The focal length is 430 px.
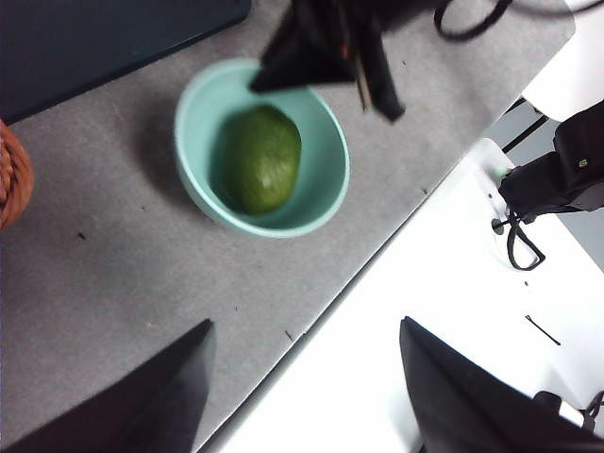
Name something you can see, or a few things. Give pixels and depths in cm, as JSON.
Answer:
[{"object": "bowl", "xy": [320, 204], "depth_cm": 31.9}, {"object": "avocado", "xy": [261, 158], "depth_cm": 29.5}]

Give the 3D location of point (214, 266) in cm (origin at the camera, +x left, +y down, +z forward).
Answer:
(6.9, 2.9, 31.3)

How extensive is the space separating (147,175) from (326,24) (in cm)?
16.1

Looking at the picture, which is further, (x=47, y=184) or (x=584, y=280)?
(x=584, y=280)

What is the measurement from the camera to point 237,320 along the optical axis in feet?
1.013

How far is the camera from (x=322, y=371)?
0.328m

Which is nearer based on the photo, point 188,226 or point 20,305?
point 20,305

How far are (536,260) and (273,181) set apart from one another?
35.8cm

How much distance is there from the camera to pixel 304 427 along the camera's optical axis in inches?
12.15

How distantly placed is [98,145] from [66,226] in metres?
0.062

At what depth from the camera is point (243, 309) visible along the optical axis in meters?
0.314

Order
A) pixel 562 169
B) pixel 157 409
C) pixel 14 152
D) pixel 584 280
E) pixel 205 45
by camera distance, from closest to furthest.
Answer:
pixel 157 409 < pixel 14 152 < pixel 205 45 < pixel 562 169 < pixel 584 280

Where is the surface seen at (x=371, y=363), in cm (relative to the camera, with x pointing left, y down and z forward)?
(-5.1, 11.2, 35.2)

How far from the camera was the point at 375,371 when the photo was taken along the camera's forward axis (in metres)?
0.351

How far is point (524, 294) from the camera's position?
0.470 meters

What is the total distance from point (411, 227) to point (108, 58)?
0.298 m

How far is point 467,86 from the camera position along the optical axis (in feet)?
1.797

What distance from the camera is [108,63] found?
0.320m
